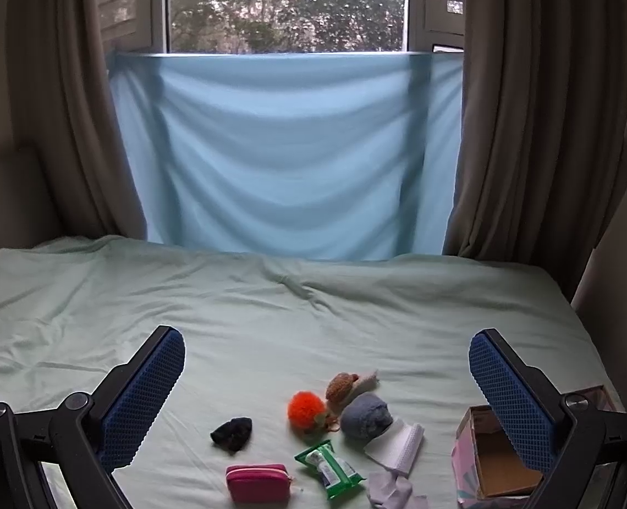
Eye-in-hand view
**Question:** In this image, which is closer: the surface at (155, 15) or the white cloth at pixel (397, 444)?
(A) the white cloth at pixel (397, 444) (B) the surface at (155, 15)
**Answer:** (A) the white cloth at pixel (397, 444)

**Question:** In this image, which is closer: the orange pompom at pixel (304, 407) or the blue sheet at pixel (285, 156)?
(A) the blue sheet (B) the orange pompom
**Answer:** (B) the orange pompom

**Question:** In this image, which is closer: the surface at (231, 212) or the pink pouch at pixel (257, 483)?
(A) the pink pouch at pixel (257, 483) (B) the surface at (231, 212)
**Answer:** (A) the pink pouch at pixel (257, 483)

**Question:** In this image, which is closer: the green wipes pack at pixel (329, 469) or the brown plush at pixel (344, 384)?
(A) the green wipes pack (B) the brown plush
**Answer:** (A) the green wipes pack

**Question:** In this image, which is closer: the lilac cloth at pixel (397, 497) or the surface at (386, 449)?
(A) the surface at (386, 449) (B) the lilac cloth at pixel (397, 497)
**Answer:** (B) the lilac cloth at pixel (397, 497)

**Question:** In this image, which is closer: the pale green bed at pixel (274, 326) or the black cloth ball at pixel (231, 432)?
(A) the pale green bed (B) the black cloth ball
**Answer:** (B) the black cloth ball

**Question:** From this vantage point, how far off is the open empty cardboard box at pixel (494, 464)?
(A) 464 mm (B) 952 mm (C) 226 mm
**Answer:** (A) 464 mm

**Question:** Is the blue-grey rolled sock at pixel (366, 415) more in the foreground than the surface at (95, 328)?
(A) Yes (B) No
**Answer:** (A) Yes

